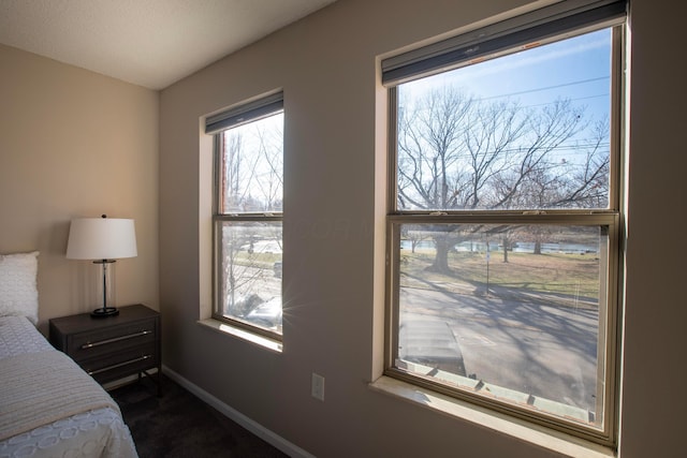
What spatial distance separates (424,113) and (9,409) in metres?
1.92

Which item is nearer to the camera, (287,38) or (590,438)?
(590,438)

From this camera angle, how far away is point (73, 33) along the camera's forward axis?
75.8 inches

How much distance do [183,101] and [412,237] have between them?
223 centimetres

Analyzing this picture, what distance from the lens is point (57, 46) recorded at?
2.08 m

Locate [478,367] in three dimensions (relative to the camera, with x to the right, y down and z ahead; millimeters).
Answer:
(587, 604, 1375)

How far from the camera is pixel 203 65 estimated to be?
7.72ft

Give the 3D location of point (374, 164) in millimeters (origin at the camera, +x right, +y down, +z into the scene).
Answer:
(145, -306, 1499)

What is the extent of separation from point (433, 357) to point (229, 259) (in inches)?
65.0

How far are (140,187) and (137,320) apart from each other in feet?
3.73

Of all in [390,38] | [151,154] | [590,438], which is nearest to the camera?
[590,438]

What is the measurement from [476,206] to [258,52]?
5.42 ft

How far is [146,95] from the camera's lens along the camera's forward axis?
275 cm

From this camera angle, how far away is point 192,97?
2484mm

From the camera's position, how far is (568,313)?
1193 millimetres

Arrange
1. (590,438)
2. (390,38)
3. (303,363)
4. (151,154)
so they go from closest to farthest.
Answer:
(590,438), (390,38), (303,363), (151,154)

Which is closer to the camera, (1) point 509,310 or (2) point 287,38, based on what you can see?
(1) point 509,310

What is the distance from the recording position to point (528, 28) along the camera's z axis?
119cm

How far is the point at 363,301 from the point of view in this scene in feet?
5.03

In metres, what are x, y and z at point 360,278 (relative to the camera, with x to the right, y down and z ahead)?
(0.08, 0.24, 1.55)

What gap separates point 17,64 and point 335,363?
9.39 ft

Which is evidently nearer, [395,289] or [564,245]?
[564,245]

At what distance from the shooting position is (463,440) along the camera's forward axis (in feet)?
4.15
